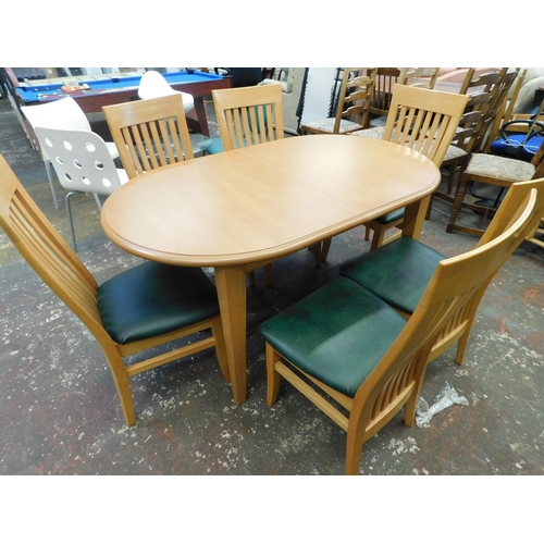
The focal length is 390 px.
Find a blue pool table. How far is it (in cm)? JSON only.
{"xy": [126, 91], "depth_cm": 313.5}
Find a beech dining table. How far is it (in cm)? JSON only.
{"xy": [264, 210], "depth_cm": 140.9}
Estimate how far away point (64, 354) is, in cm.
187.2
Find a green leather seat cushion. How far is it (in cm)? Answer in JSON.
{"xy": [335, 334], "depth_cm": 131.5}
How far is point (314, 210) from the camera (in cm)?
140.5
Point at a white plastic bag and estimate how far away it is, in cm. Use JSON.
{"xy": [437, 405], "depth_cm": 163.4}
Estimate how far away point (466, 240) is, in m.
2.645
